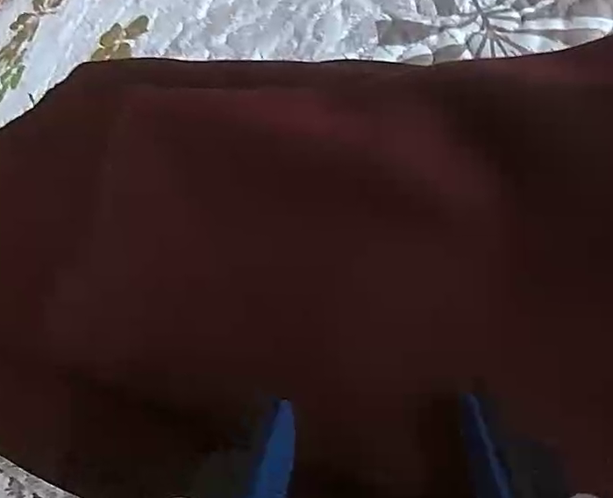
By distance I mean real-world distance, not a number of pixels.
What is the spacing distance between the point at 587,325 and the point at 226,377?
10.1 cm

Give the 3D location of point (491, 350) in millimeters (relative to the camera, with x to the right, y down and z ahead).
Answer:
(45, 25, 125)

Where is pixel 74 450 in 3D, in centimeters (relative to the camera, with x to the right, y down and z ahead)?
(-8.7, 7.2, 17.6)

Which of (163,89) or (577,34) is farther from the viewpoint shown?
(163,89)

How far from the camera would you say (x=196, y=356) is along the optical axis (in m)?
0.16

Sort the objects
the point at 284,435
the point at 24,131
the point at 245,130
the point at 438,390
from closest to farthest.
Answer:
the point at 284,435 < the point at 438,390 < the point at 245,130 < the point at 24,131

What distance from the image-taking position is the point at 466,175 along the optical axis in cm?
14.3

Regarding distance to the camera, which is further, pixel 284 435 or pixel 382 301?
pixel 382 301

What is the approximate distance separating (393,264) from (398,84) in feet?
0.20

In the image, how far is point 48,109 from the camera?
0.28 meters

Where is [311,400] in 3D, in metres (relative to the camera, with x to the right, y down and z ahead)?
(0.001, 0.041, 0.142)

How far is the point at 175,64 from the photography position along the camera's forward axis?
239mm

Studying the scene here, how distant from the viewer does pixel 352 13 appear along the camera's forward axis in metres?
0.23

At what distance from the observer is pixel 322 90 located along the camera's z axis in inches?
7.10

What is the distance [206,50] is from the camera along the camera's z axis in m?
0.27

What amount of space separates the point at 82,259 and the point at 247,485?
0.15 meters

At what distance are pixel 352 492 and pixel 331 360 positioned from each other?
3.6 centimetres

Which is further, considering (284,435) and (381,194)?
(381,194)

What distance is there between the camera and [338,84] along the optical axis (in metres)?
0.18

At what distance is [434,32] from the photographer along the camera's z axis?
8.09 inches

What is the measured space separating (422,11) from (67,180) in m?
0.18

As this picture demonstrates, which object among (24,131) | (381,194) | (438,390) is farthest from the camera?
(24,131)

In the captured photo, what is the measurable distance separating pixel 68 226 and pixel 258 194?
0.323 ft
